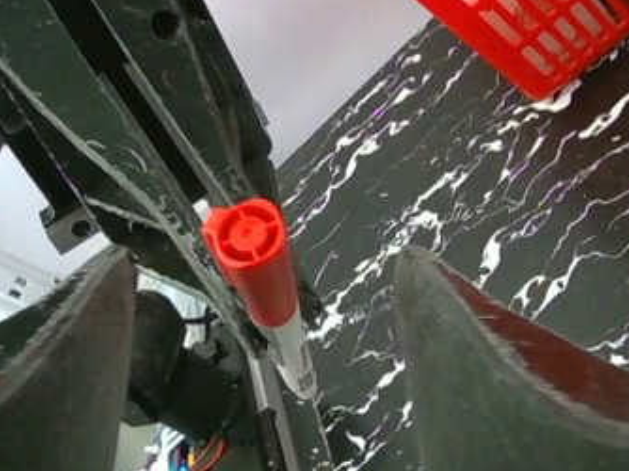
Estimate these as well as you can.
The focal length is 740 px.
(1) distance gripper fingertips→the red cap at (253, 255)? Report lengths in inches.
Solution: 1.4 inches
